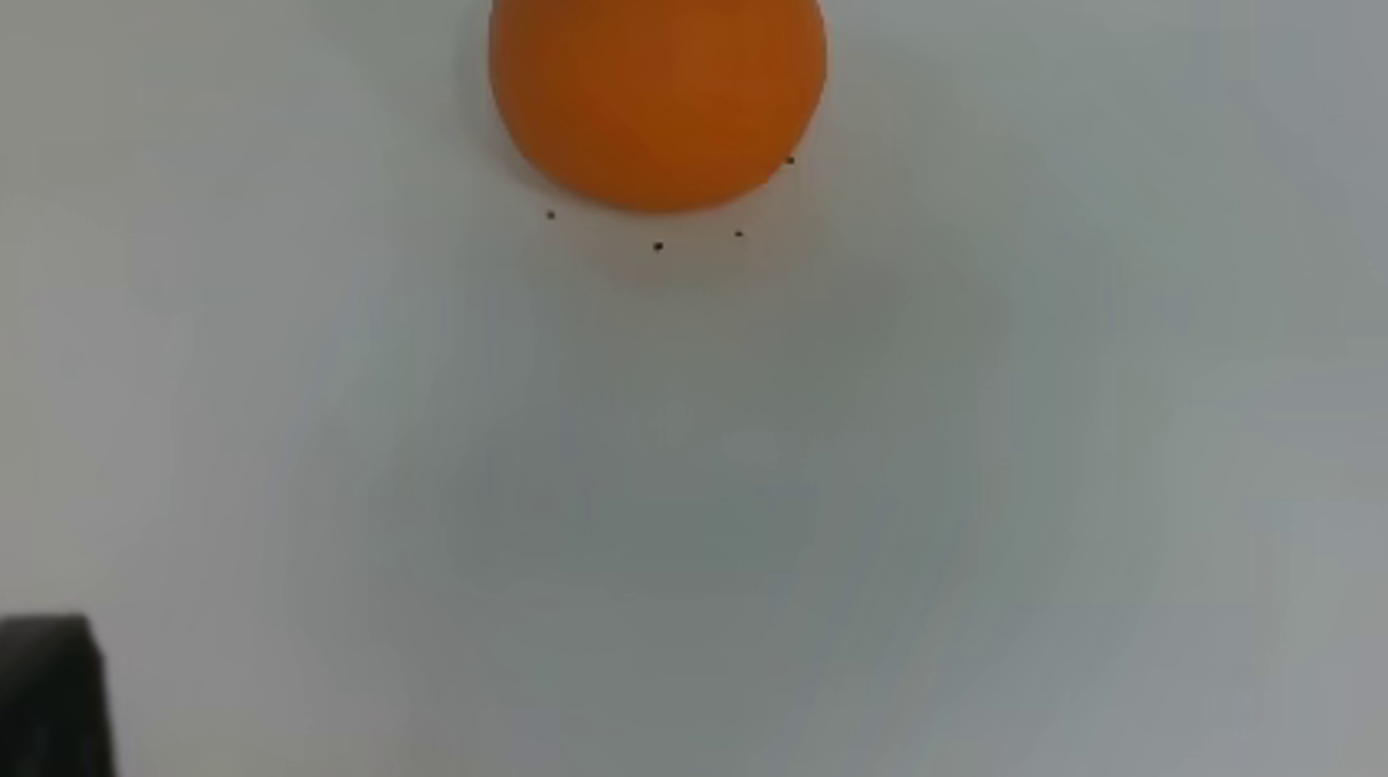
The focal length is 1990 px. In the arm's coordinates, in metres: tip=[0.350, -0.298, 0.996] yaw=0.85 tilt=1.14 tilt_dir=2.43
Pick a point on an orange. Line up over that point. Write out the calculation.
Orange: pixel (661, 50)
Where the gripper would land: below the image
Gap right in the image ≈ -0.022 m
Gap up in the image ≈ 0.284 m
Image right, in the arm's axes = (cos(yaw), sin(yaw)) = (cos(0.85), sin(0.85)) = (0.660, 0.751)
Image up, in the arm's axes = (-sin(yaw), cos(yaw)) = (-0.751, 0.660)
Move = gap right · image right + gap up · image up = -0.022 · (0.660, 0.751) + 0.284 · (-0.751, 0.660) = (-0.228, 0.171) m
Goal = tip + move = (0.350, -0.298) + (-0.228, 0.171) = (0.122, -0.127) m
Distance to move = √((-0.228)² + 0.171²) = 0.285 m
Lined up before moving (within 0.02 m)? 0.285 ≥ 0.02, so no
